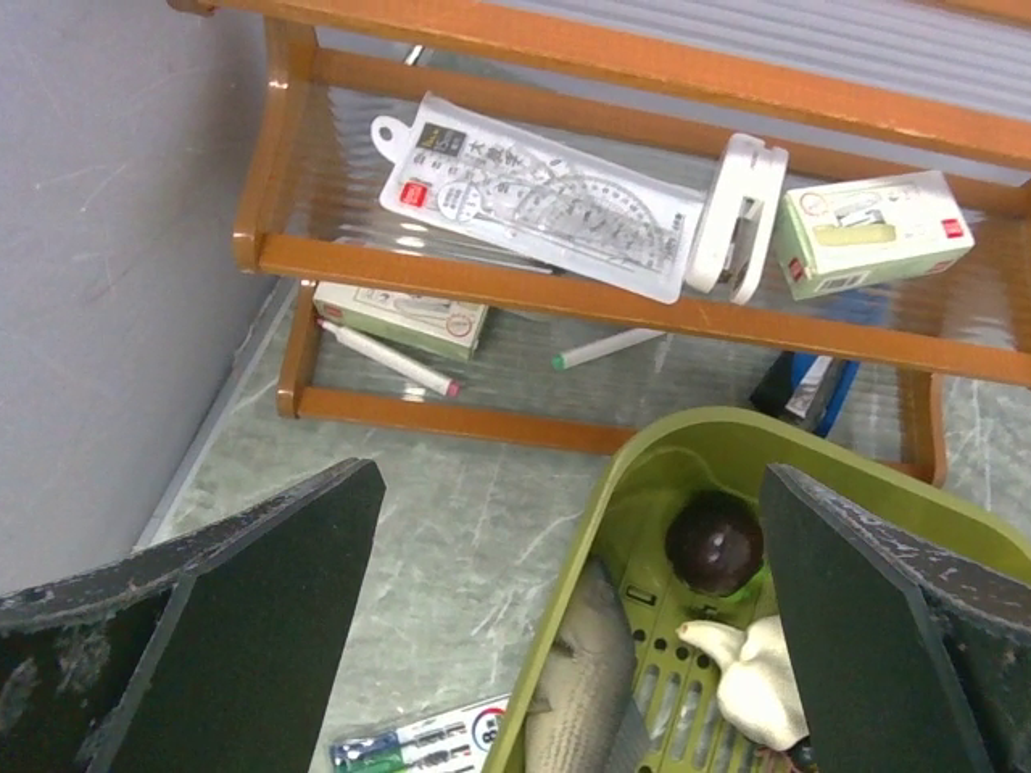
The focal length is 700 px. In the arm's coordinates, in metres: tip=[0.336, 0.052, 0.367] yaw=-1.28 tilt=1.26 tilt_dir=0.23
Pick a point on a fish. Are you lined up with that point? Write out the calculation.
Fish: pixel (585, 723)
Going straight down, the gripper lands at: (487, 601)
Offset right in the picture ≈ 0.060 m
Offset up in the picture ≈ -0.072 m
Picture right, in the arm's axes = (cos(yaw), sin(yaw)) = (cos(-1.28), sin(-1.28)) = (0.287, -0.958)
Picture up, in the arm's axes = (-sin(yaw), cos(yaw)) = (0.958, 0.287)
Move = offset right * picture right + offset up * picture up = 0.060 * (0.287, -0.958) + (-0.072) * (0.958, 0.287) = (-0.052, -0.078) m
Target = tip + move = (0.336, 0.052) + (-0.052, -0.078) = (0.284, -0.026) m
Distance to move = sqrt((-0.052)^2 + (-0.078)^2) = 0.094 m
Lined up (within 0.02 m)? 0.094 >= 0.02, so no
